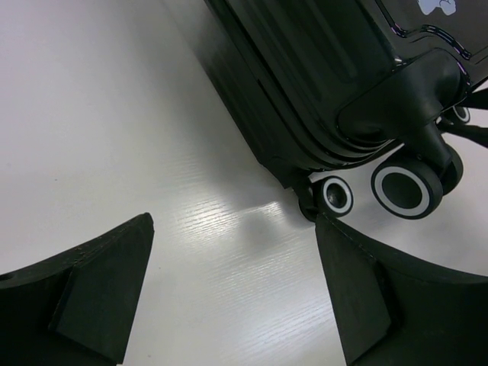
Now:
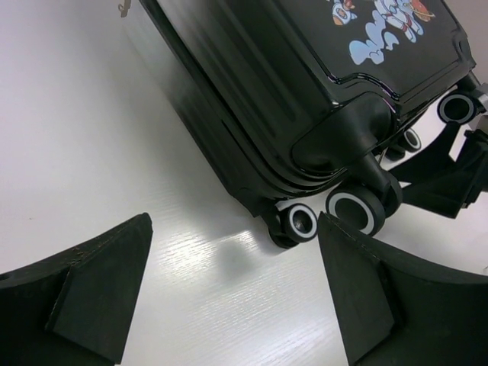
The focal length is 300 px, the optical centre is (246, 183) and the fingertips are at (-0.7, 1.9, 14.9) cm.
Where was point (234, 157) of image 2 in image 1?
[268, 123]
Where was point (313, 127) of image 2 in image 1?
[368, 90]
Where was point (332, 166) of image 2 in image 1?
[384, 135]
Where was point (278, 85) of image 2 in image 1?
[330, 38]
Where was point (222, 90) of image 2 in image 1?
[261, 46]
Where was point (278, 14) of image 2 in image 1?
out of view
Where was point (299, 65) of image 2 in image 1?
[358, 14]
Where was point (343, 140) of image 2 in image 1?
[402, 106]
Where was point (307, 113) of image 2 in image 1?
[362, 74]
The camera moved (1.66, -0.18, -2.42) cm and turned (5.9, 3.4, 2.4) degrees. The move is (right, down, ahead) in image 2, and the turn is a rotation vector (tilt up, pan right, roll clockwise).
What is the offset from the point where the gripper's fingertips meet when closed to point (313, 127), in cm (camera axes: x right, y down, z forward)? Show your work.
In image 1: (368, 90)
Lens distortion: small
Corrected for the turn = (368, 90) rotated by (-5.9, -3.4, -2.4) degrees = (342, 120)
Parallax in x = 342 - 313 = 29 px
Pixels from centre = 342 - 246 = 96 px
Depth = (focal length · move right - pixels from centre · move ahead) / parallax = (300 · 1.66 - 96 · (-2.42)) / 29 = (498 - (-232.32)) / 29 = 730.32 / 29 = 25.2 cm
Right of the camera = (x - centre x) · depth / focal length = (313 - 246) · 25.2 / 300 = 5.6 cm
Down from the camera = (y - centre y) · depth / focal length = (127 - 183) · 25.2 / 300 = -4.7 cm
From the fingertips = (right, down, depth) - fingertips = (5.6, -4.7, 25.2) - (-0.7, 1.9, 14.9) = (6.3, -6.6, 10.3) cm
Is that point where the fingertips would close? no
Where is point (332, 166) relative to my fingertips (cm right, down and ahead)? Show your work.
In image 1: (384, 135)
Lens distortion: small
Corrected for the turn = (384, 135) rotated by (-5.9, -3.4, -2.4) degrees = (360, 162)
Parallax in x = 360 - 332 = 28 px
Pixels from centre = 360 - 246 = 114 px
Depth = (focal length · move right - pixels from centre · move ahead) / parallax = (300 · 1.66 - 114 · (-2.42)) / 28 = (498 - (-275.88)) / 28 = 773.88 / 28 = 27.6 cm
Right of the camera = (x - centre x) · depth / focal length = (332 - 246) · 27.6 / 300 = 7.9 cm
Down from the camera = (y - centre y) · depth / focal length = (166 - 183) · 27.6 / 300 = -1.6 cm
From the fingertips = (right, down, depth) - fingertips = (7.9, -1.6, 27.6) - (-0.7, 1.9, 14.9) = (8.6, -3.5, 12.7) cm
Is that point where the fingertips would close? no
